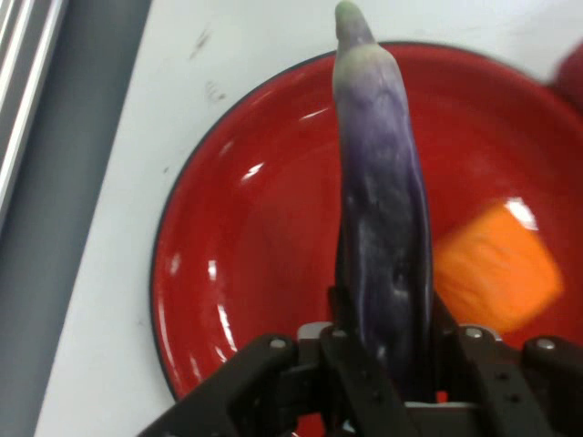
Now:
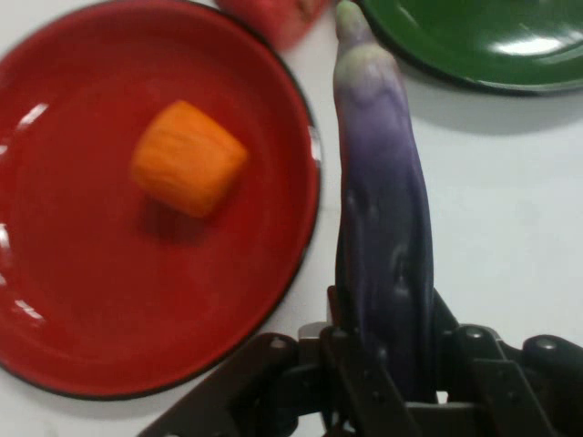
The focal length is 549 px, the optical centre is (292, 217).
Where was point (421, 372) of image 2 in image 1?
moved
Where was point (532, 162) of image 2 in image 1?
out of view
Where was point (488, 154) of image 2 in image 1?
out of view
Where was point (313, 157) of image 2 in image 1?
out of view
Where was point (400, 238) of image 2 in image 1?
moved
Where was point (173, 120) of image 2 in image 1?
[499, 228]
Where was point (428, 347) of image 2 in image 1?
moved
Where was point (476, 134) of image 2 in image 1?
out of view
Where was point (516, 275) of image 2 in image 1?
out of view
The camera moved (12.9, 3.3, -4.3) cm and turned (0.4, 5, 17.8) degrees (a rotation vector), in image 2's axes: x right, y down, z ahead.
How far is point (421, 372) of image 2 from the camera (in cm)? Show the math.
Same point in image 1: it moved, so can't triangulate
Estimated depth ≈ 14.9 cm
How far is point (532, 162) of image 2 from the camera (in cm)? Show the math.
Same point in image 1: out of view, so can't triangulate
Estimated depth ≈ 31.7 cm
